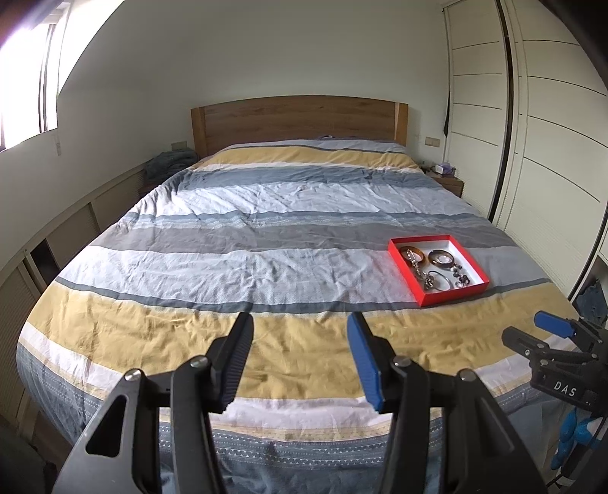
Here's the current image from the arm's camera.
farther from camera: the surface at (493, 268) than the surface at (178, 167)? no
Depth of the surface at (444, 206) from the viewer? 87.9cm
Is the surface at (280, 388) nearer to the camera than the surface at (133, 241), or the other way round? the surface at (280, 388)
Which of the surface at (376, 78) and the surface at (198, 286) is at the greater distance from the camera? the surface at (376, 78)
